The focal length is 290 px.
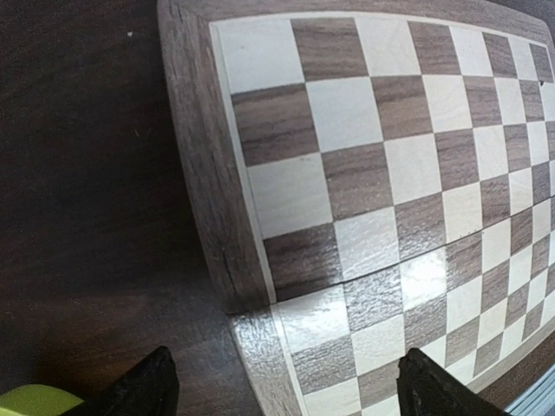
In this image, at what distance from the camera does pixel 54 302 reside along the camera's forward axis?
0.409 feet

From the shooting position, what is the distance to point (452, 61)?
12.4cm

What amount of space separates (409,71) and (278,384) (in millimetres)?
165

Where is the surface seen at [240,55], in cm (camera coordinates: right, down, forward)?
(-1.8, -6.4, 10.4)

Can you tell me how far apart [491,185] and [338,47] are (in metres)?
0.11

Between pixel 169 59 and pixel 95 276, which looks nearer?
pixel 169 59

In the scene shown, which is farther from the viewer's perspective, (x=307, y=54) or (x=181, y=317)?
(x=181, y=317)

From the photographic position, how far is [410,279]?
0.14 metres

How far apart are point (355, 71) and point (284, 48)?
0.106ft

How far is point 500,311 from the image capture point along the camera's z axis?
0.16 meters

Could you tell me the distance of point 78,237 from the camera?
12.5 cm

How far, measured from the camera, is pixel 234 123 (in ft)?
0.35

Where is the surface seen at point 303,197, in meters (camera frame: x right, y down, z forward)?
(0.007, -0.008, 0.118)

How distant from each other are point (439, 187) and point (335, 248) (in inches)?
2.44

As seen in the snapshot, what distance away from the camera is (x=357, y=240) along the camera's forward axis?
12.6 cm

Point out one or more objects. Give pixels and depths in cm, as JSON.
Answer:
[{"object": "board", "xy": [416, 269], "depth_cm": 13.5}]

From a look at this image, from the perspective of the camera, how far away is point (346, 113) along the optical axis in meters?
0.12
